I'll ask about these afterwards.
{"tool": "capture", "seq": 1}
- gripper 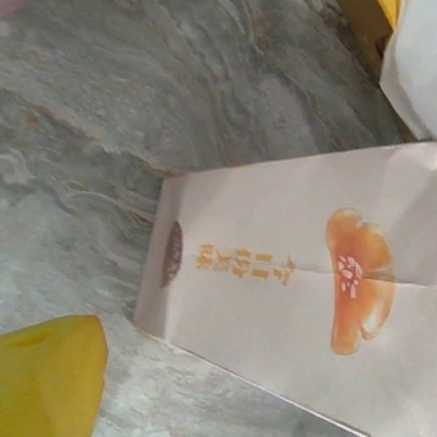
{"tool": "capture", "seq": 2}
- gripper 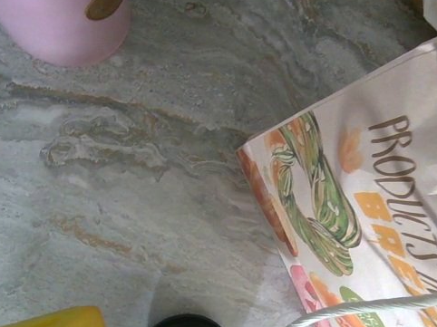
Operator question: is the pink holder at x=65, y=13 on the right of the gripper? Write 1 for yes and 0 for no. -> 0
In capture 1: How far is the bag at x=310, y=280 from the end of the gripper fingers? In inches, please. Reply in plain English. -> Around 5 in, I'd say.
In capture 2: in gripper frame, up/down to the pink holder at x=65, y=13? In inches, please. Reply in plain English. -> Offset is 3 in up.
